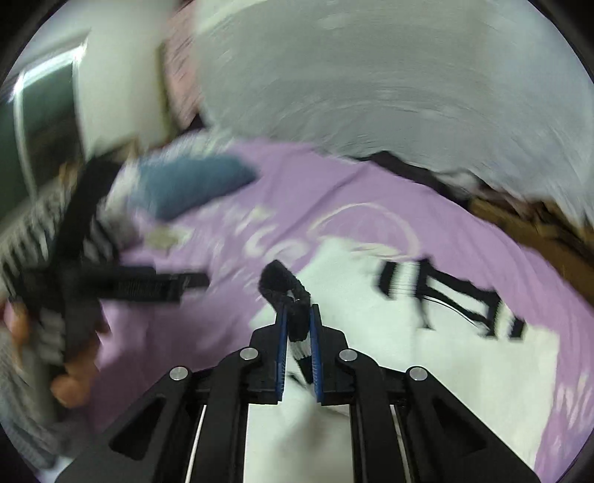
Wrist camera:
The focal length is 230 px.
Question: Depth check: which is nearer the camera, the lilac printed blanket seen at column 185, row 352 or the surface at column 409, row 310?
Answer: The lilac printed blanket seen at column 185, row 352.

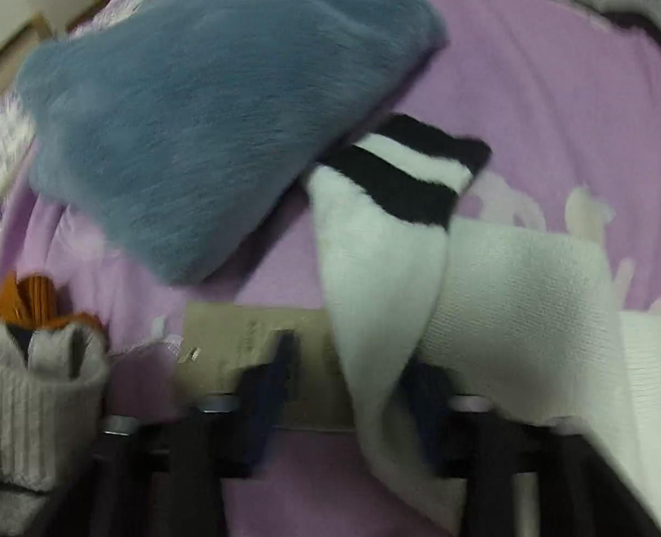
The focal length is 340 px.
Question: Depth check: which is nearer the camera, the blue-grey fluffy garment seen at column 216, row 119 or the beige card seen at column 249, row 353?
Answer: The blue-grey fluffy garment.

